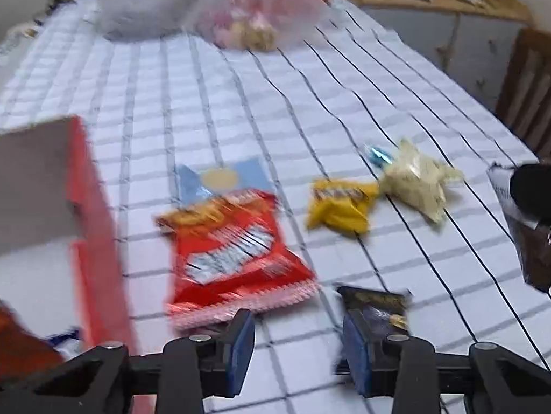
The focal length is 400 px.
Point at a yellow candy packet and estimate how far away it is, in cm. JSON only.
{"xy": [340, 208], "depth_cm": 31.9}
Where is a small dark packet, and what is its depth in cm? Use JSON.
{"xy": [375, 305], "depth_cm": 27.0}
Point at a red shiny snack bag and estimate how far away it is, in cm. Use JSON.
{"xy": [236, 259], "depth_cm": 26.7}
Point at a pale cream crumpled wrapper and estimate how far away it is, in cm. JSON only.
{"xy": [418, 180], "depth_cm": 32.7}
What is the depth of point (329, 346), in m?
0.260
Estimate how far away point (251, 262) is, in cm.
26.7
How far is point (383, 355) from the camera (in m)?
0.096
